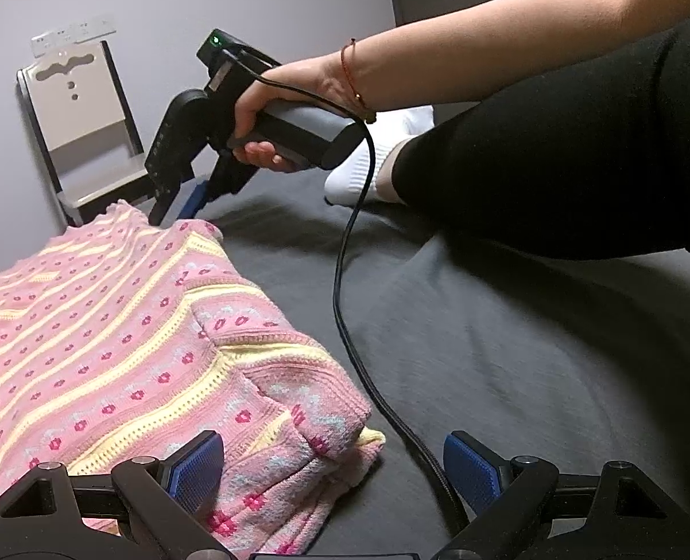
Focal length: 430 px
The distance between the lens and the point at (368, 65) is 302 millimeters.
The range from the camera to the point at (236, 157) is 372 millimeters.
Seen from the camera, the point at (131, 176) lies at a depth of 1114 millimeters.
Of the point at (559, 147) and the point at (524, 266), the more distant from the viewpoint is the point at (524, 266).
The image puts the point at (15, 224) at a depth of 1223 millimeters.
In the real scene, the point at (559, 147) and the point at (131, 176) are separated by 1185 millimeters, point to point.
